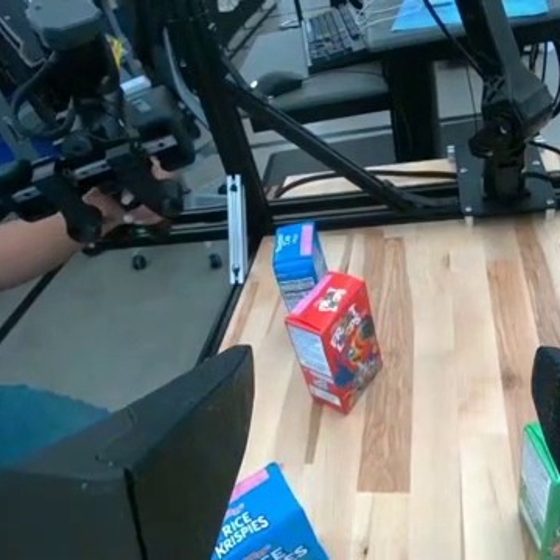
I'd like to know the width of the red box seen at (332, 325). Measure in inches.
Approx. 3.2 in.
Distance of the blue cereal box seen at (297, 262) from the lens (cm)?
Approx. 51.0 cm.
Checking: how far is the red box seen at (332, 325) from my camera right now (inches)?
Approx. 17.3 in.
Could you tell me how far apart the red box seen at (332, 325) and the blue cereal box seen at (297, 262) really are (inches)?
Approx. 3.9 in.
